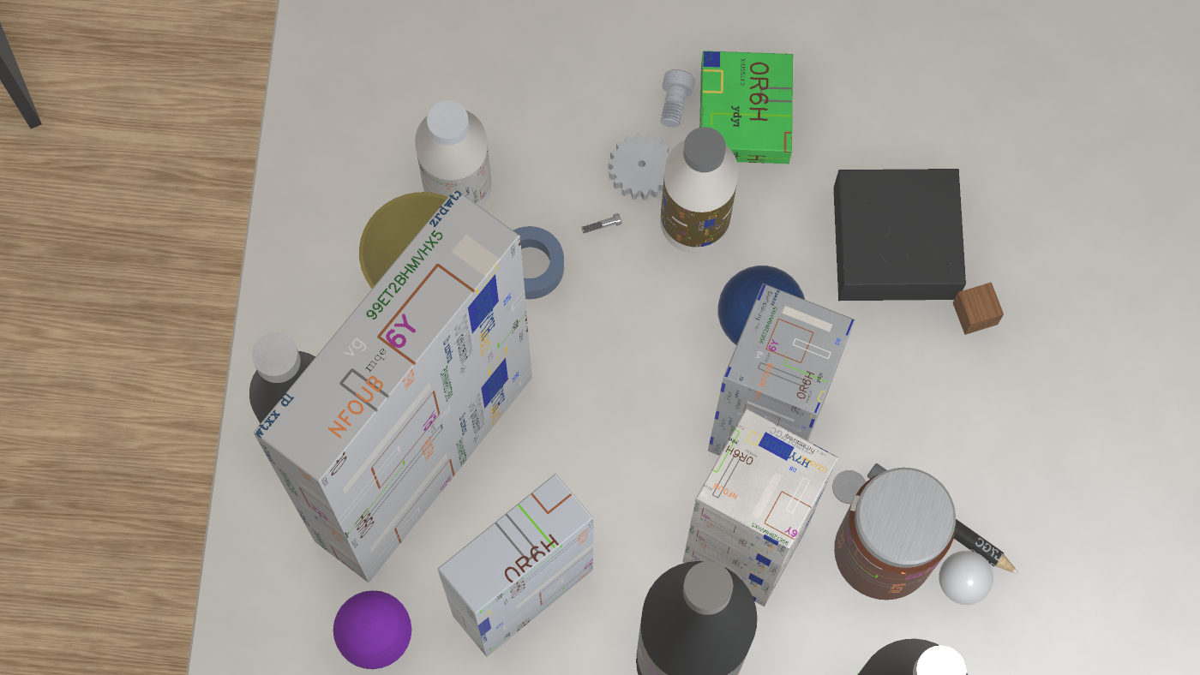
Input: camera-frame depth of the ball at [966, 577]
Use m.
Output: Estimated at 1.7m.
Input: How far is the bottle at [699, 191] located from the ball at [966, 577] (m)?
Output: I get 0.3m.
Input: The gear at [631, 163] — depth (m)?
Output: Approximately 1.8m.
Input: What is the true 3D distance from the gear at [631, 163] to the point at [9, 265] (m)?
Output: That's roughly 1.1m.
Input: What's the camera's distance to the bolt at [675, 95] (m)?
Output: Somewhere near 1.8m.
